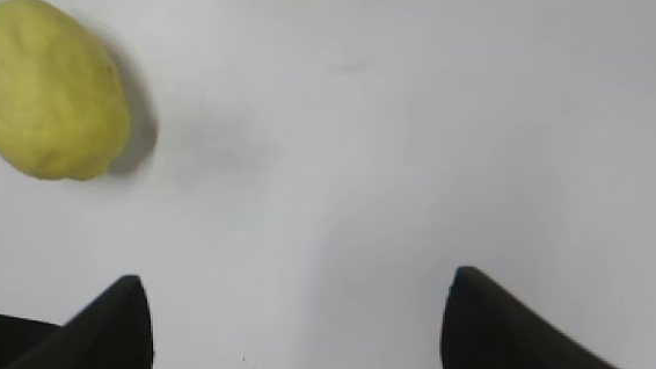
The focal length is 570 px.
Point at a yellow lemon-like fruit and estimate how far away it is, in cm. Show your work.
Location: (43, 88)
Opposite edges: (5, 158), (91, 32)
Apparent size = √((91 - 5)² + (158 - 32)²) = 153 px
Real size ≈ 6.1 cm
Distance = focal length · real size / apparent size = 570 · 6.1 / 153 = 22.7 cm
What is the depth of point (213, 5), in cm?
26.0
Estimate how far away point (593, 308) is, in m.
0.282
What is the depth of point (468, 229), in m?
0.277
